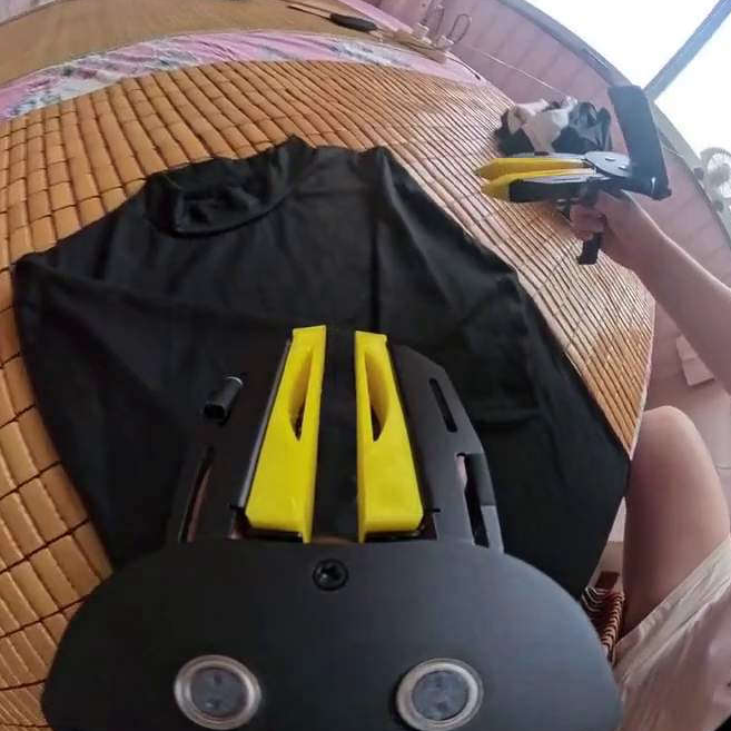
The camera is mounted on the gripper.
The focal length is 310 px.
Depth check: which is nearer the camera, the point at x=515, y=327 or the point at x=243, y=307?
The point at x=243, y=307
Estimate depth: the point at x=198, y=108. Round it.
26 cm
How much is the distance from the point at x=575, y=347 to the point at x=515, y=327? Round it.
14 cm
